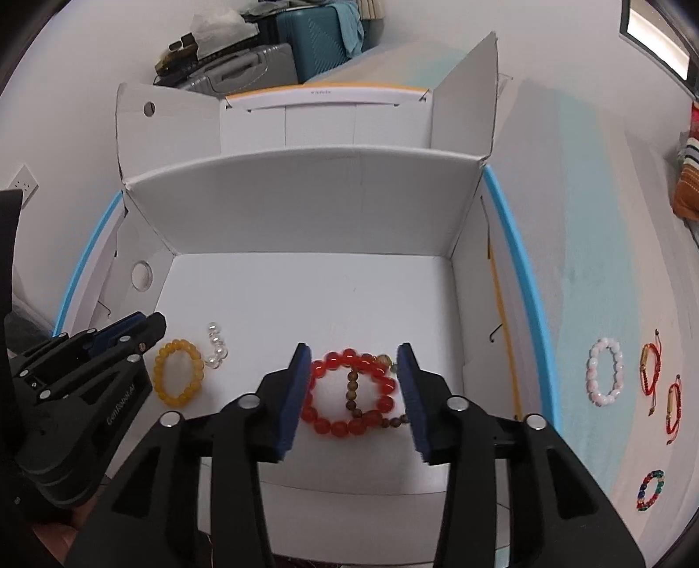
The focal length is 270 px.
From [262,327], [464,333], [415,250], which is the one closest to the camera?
[464,333]

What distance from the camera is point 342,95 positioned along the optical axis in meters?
0.334

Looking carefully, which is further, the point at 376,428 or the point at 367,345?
the point at 367,345

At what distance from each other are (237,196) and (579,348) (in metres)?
0.361

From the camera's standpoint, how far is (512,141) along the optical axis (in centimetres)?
41.1

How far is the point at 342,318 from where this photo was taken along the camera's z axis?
0.236 metres

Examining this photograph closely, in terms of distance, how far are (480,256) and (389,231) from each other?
89 mm

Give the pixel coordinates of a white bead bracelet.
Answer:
(606, 372)

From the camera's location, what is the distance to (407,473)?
0.166m

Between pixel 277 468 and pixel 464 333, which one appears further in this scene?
pixel 464 333

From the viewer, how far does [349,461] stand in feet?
0.572

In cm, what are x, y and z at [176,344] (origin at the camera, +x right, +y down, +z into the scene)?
(-17.1, 5.9, 22.3)

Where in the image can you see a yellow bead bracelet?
(179, 372)

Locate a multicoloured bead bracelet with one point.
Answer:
[650, 489]

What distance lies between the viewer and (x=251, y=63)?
0.530m

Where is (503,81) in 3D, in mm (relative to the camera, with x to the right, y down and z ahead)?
(496, -665, 586)

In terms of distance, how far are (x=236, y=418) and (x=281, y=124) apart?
1.362 feet

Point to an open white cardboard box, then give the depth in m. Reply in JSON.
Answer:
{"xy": [306, 218], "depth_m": 0.234}

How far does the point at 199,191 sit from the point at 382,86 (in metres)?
0.312

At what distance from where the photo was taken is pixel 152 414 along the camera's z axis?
19.2 centimetres

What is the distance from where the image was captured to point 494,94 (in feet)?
0.463

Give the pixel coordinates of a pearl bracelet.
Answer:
(216, 347)

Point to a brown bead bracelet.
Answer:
[352,385]
